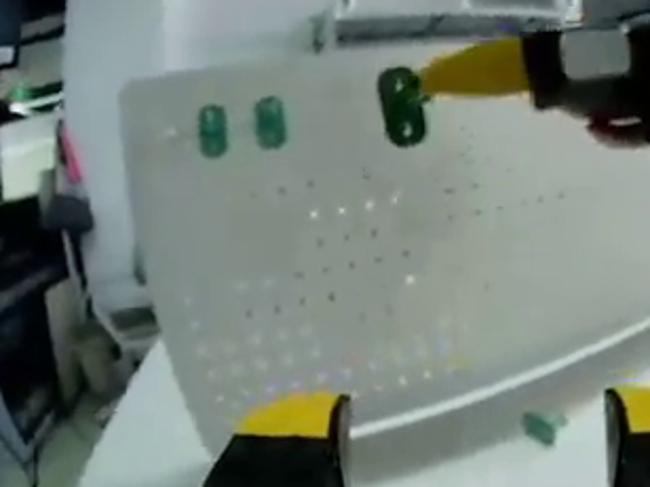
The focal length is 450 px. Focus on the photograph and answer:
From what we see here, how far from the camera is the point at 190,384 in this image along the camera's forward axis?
410 mm

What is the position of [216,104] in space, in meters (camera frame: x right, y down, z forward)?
(-0.100, -0.115, 0.374)

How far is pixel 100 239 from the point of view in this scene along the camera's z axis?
2604 mm

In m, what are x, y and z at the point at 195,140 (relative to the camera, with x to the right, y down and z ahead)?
(-0.118, -0.084, 0.377)

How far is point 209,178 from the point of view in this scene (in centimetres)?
38.4

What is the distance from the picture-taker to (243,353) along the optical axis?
16.19 inches

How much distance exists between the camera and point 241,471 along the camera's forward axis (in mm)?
81

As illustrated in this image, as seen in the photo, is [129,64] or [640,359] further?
[129,64]

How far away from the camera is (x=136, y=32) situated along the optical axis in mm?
2447

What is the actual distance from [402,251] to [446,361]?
126 mm

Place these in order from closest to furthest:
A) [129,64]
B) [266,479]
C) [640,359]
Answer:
[266,479], [640,359], [129,64]

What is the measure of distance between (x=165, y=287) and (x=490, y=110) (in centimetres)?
35.2

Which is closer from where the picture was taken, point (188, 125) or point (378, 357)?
point (188, 125)

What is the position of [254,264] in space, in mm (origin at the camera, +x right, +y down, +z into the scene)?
(-64, 19, 400)

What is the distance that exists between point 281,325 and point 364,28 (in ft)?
7.511

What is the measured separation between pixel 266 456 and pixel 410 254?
34.4cm

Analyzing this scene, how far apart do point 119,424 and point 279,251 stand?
1.198 ft

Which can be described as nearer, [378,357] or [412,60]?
[412,60]

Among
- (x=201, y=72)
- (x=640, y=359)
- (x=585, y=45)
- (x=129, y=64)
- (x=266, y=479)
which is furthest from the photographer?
(x=129, y=64)

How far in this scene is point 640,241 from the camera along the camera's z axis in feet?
1.474

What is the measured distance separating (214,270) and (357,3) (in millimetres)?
2719

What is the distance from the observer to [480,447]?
367 millimetres

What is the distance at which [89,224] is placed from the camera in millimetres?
2558
